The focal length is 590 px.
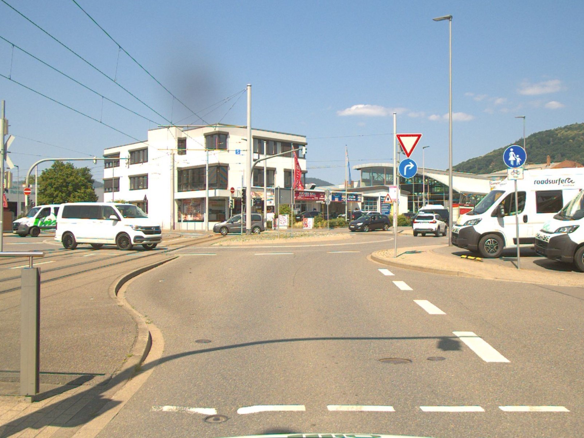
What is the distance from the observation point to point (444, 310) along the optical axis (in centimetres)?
954

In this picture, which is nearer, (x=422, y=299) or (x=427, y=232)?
(x=422, y=299)

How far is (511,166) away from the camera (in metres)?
15.8

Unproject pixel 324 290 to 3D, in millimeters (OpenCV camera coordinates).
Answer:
(669, 1403, 12099)

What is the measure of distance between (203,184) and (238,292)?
63.2 metres

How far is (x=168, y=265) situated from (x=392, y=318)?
35.0ft

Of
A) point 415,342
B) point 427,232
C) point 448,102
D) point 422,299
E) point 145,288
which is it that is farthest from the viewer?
point 427,232

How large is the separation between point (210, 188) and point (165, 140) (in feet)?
25.9

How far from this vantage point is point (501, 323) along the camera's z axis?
8.28 m

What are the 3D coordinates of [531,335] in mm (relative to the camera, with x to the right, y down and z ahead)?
(3035, 1406, 7412)

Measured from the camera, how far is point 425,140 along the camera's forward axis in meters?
18.4

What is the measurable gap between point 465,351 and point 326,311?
3.17 metres

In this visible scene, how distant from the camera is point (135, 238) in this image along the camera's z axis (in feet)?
80.7

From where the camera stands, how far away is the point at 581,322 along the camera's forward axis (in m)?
8.36

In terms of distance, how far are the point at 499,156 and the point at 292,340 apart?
10.9 m

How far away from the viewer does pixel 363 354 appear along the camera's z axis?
654 cm

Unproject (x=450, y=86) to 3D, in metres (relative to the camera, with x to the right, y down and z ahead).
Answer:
(6.60, -5.26, 24.34)

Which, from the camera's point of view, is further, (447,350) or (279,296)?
(279,296)

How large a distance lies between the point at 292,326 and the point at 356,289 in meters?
4.09

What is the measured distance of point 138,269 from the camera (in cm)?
1546

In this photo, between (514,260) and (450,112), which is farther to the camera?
(450,112)

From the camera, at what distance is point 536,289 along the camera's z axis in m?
12.2

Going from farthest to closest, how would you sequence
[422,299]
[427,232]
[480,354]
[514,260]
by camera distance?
[427,232], [514,260], [422,299], [480,354]
